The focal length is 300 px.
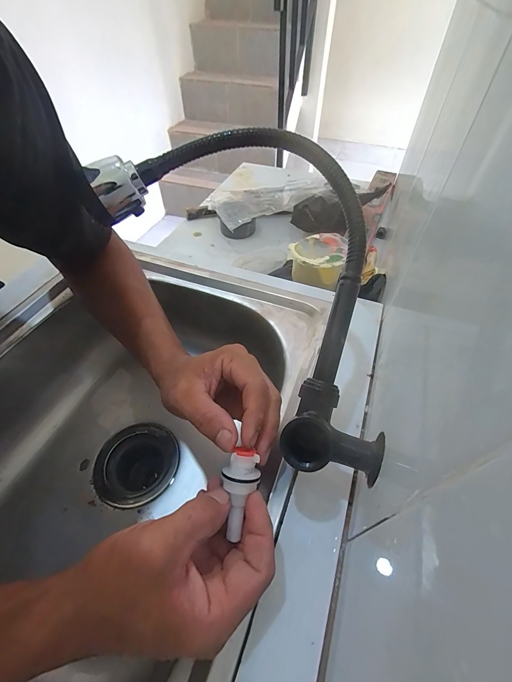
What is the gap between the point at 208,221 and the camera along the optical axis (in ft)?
2.598

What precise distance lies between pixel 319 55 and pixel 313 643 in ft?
9.076

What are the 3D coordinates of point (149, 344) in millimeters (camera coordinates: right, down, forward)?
(-108, 4, 309)

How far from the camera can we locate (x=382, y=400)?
324mm

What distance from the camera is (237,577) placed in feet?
0.594

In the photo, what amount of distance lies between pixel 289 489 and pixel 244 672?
4.48 inches

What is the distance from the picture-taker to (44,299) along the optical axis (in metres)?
0.411

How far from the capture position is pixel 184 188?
195.0 cm

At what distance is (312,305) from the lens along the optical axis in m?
0.401

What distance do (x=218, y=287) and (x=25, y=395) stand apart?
307 mm

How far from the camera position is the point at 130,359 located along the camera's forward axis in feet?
1.596

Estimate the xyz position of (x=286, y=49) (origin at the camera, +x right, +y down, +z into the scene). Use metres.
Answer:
(0.174, -1.664, 1.737)

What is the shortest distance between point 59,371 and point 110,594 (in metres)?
0.370

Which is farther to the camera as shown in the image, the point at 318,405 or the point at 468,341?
the point at 468,341

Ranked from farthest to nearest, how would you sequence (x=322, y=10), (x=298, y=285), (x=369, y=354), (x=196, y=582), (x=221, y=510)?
(x=322, y=10) > (x=298, y=285) > (x=369, y=354) > (x=221, y=510) > (x=196, y=582)

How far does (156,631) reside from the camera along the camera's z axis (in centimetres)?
15.8

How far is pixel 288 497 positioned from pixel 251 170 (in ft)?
3.368

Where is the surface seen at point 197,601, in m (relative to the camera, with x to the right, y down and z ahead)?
(-0.032, 0.144, 0.168)

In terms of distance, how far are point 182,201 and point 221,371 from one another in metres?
2.062

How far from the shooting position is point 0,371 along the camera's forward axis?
16.07 inches

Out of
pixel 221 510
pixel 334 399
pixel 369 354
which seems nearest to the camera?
pixel 221 510

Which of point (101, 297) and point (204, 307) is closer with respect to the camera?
point (101, 297)

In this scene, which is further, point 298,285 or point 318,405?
point 298,285
